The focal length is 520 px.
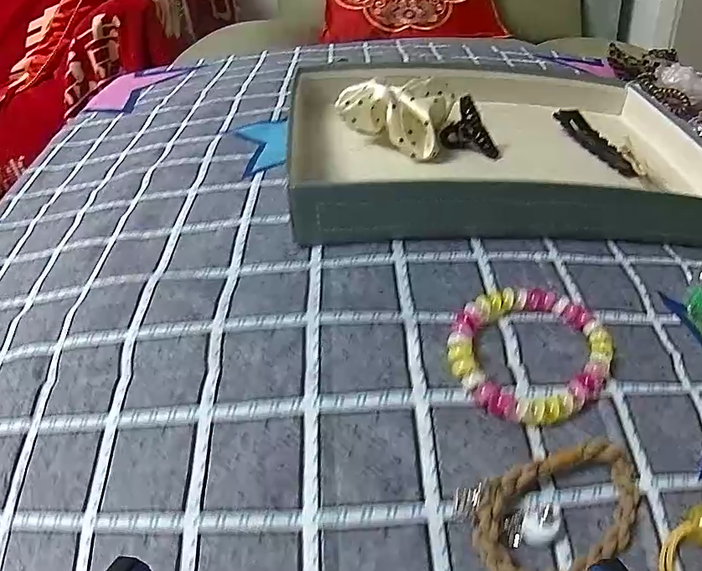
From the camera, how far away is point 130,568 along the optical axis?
0.289 ft

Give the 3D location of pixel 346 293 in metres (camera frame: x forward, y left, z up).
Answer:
(0.228, 0.002, -0.003)

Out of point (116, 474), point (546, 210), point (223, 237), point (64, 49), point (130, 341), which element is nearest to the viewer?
point (116, 474)

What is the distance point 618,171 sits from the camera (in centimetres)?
32.2

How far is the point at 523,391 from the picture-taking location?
0.599 feet

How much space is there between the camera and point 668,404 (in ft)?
0.576

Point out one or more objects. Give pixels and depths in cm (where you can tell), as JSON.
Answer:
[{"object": "brown rope bracelet", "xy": [555, 516]}, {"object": "dotted scrunchie", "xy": [392, 117], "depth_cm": 31.7}, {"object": "black hair clip", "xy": [597, 142], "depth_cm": 33.8}, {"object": "grey-green tray", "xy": [530, 218], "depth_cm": 25.1}, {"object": "pink-yellow coil bracelet", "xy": [530, 354]}]

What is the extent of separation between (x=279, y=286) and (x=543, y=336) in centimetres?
11.7

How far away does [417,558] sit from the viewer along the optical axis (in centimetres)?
13.7

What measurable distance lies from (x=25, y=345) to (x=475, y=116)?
0.961 feet

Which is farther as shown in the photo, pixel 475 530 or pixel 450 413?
pixel 450 413

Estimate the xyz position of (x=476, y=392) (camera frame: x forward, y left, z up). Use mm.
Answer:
(178, -45, -38)

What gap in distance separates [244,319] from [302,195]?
63 mm

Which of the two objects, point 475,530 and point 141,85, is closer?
point 475,530

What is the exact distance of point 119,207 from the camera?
307 millimetres

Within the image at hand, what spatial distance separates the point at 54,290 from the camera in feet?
0.813

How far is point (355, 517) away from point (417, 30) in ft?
3.642

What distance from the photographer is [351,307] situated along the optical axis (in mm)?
221
